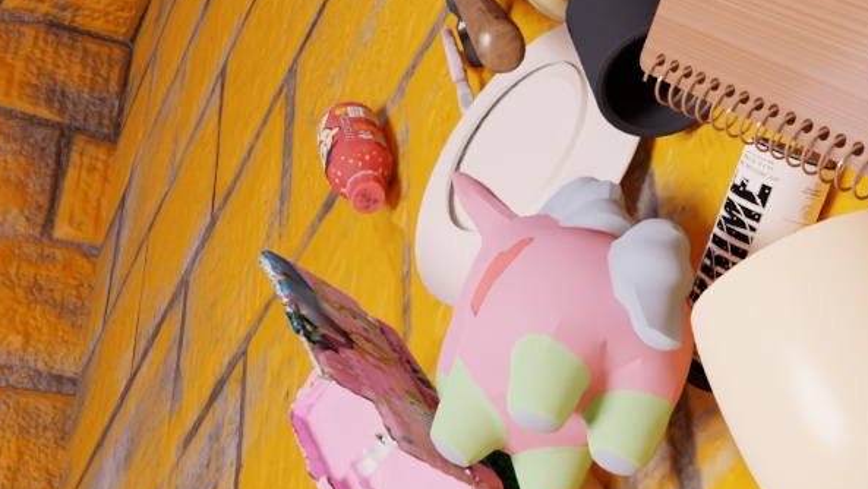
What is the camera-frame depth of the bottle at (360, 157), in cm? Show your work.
Edges: (342, 102), (370, 213)
Actual size across the line of sight ≈ 10.1 cm
Size in pixels = √((370 − 342)² + (213 − 102)²) = 114 px
Focal length ≈ 1340 px
Distance = focal length × actual size ÷ size in pixels = 1340 × 10.1 ÷ 114 = 118.7 cm
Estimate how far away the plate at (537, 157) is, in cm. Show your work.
Edges: (426, 291), (637, 137)
Actual size across the line of sight ≈ 16.1 cm
Size in pixels = √((637 − 426)² + (291 − 137)²) = 261 px
Distance = focal length × actual size ÷ size in pixels = 1340 × 16.1 ÷ 261 = 82.7 cm
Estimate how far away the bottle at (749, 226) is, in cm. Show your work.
Edges: (759, 148), (698, 304)
Actual size across the line of sight ≈ 7.6 cm
Size in pixels = √((759 − 698)² + (304 − 148)²) = 168 px
Distance = focal length × actual size ÷ size in pixels = 1340 × 7.6 ÷ 168 = 60.6 cm
